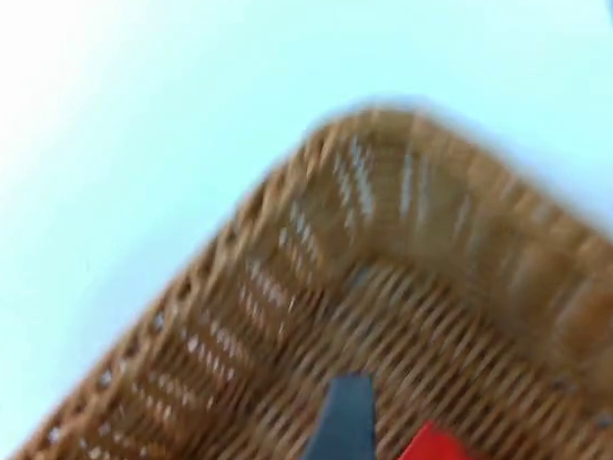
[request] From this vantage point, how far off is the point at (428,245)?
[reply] Approximately 275 millimeters.
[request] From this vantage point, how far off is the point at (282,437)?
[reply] Approximately 268 millimeters.
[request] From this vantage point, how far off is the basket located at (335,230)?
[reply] Approximately 270 millimeters.
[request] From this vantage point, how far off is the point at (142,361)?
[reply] Approximately 232 millimeters.
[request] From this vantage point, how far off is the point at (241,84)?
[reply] Approximately 337 millimeters.
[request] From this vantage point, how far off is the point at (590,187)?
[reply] Approximately 295 millimeters.
